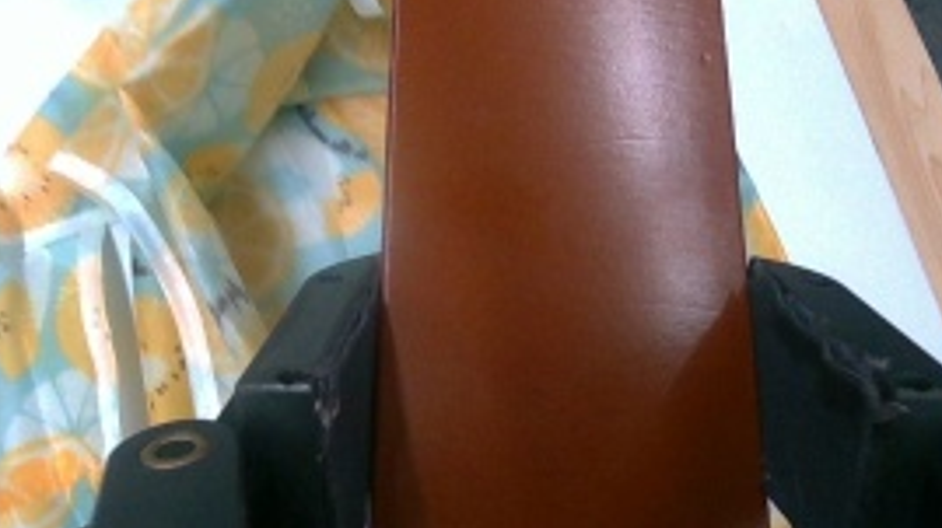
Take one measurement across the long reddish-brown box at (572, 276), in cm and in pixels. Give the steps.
Real span ≈ 4.1 cm
Edges: (386, 276), (744, 276)
Span in pixels = 744 − 386 = 358 px
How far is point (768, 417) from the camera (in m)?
0.085
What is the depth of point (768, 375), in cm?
8.5
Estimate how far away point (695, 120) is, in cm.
9.3
